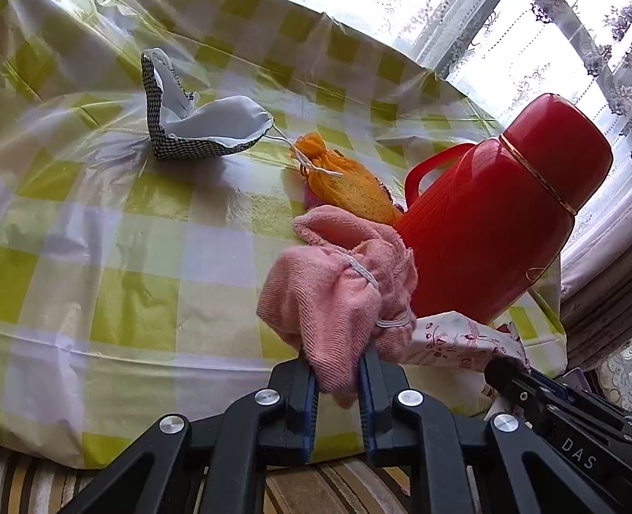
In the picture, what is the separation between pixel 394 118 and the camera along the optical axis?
1.882 feet

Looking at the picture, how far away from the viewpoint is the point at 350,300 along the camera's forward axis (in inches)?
4.26

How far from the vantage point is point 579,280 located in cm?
95.5

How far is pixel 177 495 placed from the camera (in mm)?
49

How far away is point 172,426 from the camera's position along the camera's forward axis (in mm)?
64

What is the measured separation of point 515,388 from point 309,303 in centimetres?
14.2

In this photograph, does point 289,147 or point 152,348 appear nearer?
point 152,348

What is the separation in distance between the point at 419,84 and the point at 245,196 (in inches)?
20.05

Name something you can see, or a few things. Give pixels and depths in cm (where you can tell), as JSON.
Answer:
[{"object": "pink towel", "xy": [341, 289], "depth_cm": 11.1}, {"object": "counter", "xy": [60, 217]}, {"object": "checked cloth pouch", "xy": [198, 125], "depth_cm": 26.2}]

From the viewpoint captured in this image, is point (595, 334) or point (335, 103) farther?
point (595, 334)

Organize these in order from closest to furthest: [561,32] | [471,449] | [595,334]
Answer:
1. [471,449]
2. [561,32]
3. [595,334]

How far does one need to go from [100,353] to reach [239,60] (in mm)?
483

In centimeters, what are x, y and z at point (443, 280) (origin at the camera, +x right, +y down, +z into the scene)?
(9.9, 1.8, 23.2)

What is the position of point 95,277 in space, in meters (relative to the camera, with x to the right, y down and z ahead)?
(-0.149, 0.014, 0.176)

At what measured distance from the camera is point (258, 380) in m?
0.186

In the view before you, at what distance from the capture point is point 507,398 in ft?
0.505

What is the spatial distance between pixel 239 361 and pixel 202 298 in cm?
5.1

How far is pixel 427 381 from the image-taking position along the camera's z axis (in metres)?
0.238
